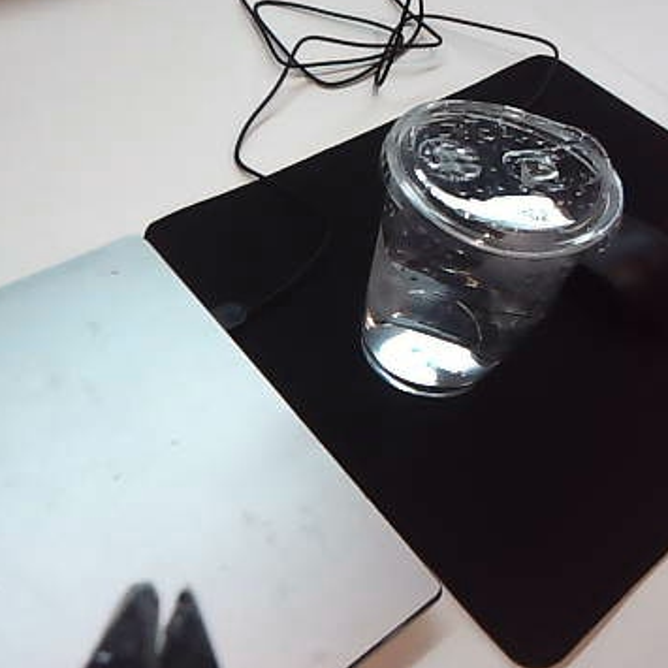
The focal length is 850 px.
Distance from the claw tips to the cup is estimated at 10.1 inches.
